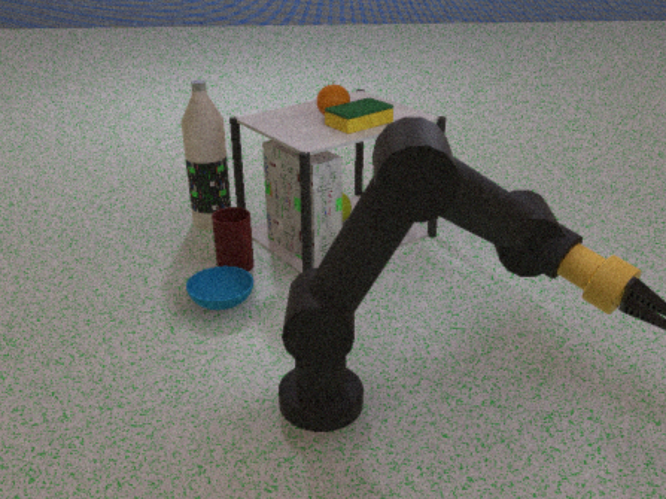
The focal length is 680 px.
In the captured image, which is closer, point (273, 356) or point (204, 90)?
point (273, 356)

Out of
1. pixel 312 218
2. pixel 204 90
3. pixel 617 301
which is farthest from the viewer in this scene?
pixel 204 90

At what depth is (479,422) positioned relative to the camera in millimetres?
942

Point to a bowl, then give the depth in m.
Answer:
(219, 288), 1.248 m

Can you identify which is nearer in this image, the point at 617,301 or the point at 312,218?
the point at 617,301

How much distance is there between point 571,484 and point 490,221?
342mm

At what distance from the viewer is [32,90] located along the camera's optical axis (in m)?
2.545

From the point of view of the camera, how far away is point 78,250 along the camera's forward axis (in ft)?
4.574

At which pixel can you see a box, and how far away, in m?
(289, 201), 1.313 m

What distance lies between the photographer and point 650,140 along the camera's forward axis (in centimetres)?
194.7

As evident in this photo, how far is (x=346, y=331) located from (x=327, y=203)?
462 millimetres

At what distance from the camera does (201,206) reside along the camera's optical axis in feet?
4.757

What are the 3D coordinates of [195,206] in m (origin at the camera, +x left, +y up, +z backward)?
(0.298, 0.094, -1.458)

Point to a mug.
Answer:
(233, 237)

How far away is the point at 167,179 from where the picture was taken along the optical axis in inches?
68.45

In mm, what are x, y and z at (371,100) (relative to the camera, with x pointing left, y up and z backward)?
(-72, 284, -1320)

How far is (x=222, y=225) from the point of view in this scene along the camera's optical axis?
125.5cm

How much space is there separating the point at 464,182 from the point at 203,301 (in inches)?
21.02

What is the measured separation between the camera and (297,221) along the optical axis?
131.2cm

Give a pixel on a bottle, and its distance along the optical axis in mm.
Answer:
[204,157], 1397 mm

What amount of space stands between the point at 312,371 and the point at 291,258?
47.3 cm
